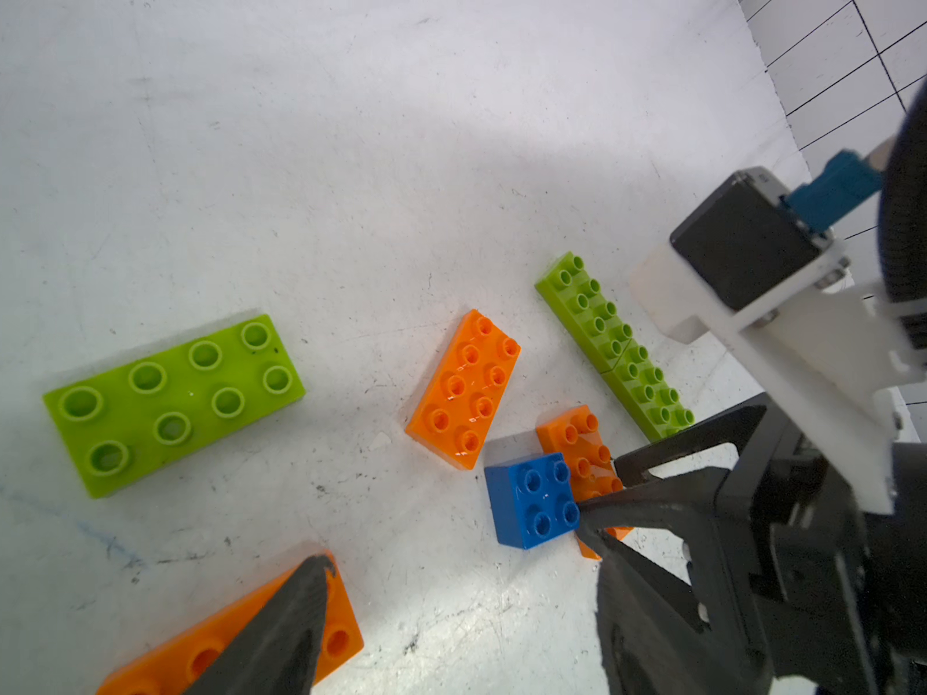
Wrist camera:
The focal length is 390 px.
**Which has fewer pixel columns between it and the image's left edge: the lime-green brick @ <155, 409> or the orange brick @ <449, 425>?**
the lime-green brick

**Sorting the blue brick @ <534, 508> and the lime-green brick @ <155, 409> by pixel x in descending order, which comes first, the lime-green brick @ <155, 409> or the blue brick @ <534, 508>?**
the blue brick

